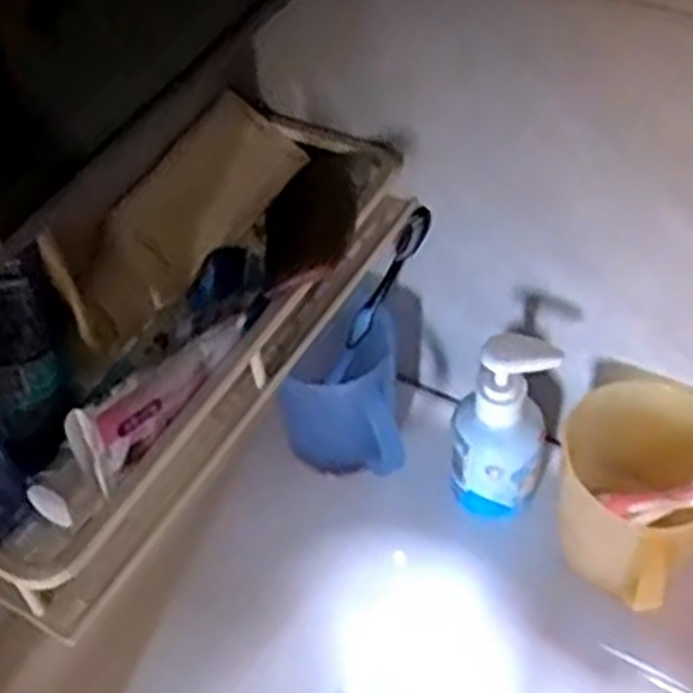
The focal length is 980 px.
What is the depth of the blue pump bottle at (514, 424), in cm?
57.2
